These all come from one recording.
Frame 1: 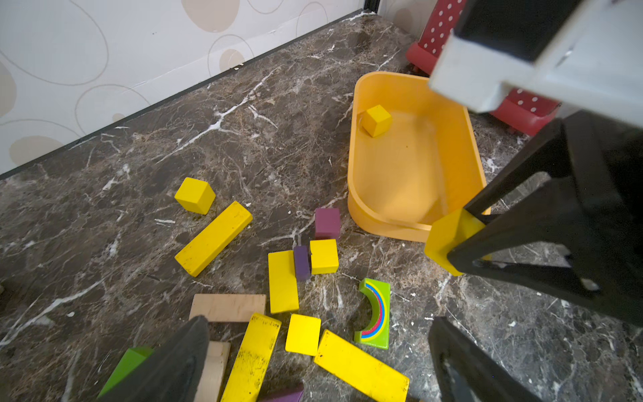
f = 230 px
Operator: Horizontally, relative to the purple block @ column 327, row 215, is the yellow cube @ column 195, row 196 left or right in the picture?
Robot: left
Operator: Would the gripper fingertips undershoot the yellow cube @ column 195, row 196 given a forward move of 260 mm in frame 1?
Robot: nope
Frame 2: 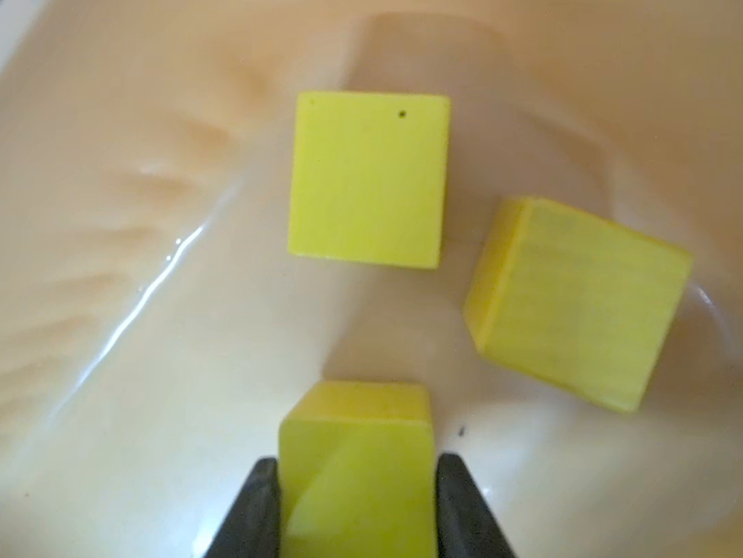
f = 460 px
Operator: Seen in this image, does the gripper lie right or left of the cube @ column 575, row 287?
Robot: left
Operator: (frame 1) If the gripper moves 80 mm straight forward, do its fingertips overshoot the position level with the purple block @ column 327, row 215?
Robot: nope
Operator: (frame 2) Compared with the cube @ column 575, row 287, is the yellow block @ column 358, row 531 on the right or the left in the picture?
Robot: left
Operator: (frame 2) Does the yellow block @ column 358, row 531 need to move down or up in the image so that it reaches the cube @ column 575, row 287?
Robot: up
